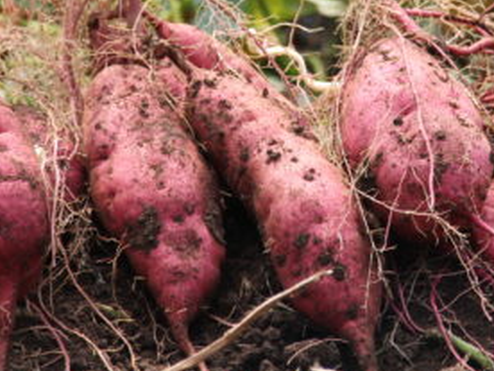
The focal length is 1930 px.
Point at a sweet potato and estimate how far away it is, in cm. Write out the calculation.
Position in the image: (153, 185)
Edges: (117, 63), (188, 350)
Apparent size = √((188 − 117)² + (350 − 63)²) = 296 px
Physical size ≈ 16.6 cm
Depth = focal length × physical size / apparent size = 1930 × 16.6 / 296 = 108.2 cm
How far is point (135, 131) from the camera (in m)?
1.10
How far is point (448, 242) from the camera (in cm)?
110.4
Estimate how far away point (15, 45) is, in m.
1.18
